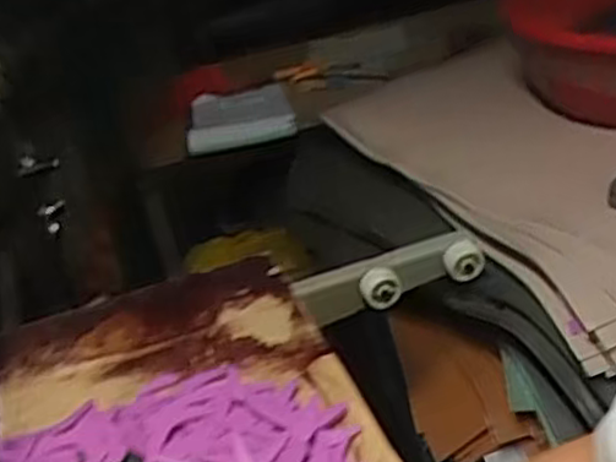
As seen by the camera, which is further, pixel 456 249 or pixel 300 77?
pixel 300 77

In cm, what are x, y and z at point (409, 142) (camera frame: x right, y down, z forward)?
(15.4, -13.3, 127.4)

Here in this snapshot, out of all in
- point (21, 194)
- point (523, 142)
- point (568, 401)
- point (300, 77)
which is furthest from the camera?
point (300, 77)

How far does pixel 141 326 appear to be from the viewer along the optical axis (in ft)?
2.793

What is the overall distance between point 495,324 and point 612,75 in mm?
339

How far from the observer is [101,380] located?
79.9 centimetres

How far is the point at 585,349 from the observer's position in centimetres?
82.2

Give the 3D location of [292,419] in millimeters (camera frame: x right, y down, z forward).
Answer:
(-13, 154, 683)

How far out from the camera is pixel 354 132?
1.222 metres

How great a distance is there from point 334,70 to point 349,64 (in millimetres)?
36

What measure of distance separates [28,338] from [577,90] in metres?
0.703

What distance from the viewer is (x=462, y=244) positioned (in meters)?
0.938

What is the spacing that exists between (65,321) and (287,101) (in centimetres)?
118.1

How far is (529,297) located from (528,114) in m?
0.548

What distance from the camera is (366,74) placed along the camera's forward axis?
6.500ft

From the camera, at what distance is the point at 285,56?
1.987 m

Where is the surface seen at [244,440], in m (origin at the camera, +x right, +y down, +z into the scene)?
(-0.049, 0.162, 0.648)

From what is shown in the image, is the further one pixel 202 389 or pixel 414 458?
pixel 414 458

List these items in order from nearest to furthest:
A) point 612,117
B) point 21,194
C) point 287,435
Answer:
point 287,435
point 612,117
point 21,194

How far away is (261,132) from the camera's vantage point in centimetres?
165.1

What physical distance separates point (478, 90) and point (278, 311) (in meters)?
0.629

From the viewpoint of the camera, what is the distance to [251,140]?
1.656 m

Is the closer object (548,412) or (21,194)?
(548,412)
